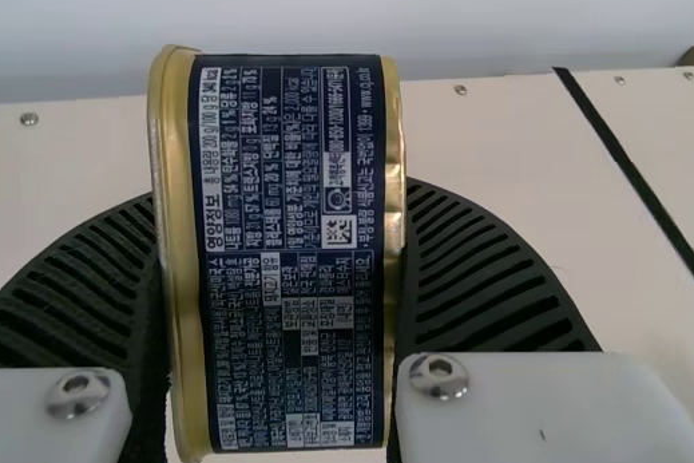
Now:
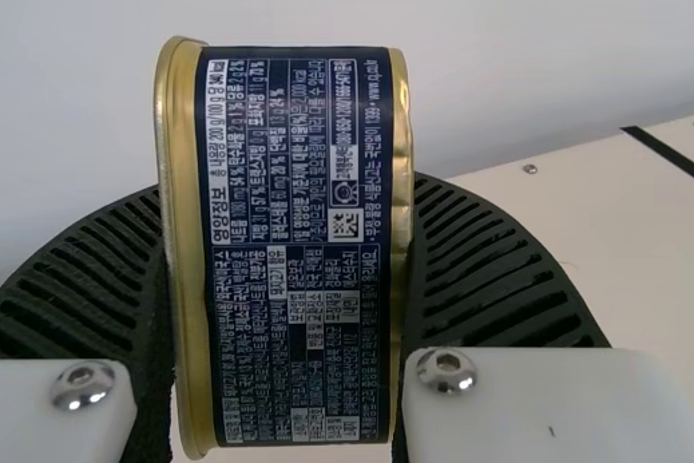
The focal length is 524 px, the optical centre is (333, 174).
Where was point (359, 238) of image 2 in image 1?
moved
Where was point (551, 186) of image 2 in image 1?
[474, 107]
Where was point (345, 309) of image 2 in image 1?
moved
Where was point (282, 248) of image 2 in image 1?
moved
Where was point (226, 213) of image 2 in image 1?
moved
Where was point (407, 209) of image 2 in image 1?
moved
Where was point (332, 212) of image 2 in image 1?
moved
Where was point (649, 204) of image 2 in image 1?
[548, 143]
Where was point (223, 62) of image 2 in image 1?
moved
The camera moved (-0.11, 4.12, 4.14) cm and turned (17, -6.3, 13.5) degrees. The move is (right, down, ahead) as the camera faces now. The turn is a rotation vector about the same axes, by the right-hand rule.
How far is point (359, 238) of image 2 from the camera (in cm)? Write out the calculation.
Match in image 1: it moved, so can't triangulate
Depth by eye ≈ 10.0 cm
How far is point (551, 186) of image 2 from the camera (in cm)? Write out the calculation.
Match in image 1: (474, 107)
Lens distortion: small
With the camera's turn undone = (474, 107) rotated by (-17, 6.3, -13.5) degrees = (535, 223)
Disparity in y = 223 − 186 = 37 px
Pixels from centre = 223 − 174 = 49 px
Depth = (focal length × move down − pixels from centre × move ahead) / disparity = (524 × 4.12 − 49 × 4.14) / 37 = (2158.88 − 202.86) / 37 = 1956.02 / 37 = 52.9 cm
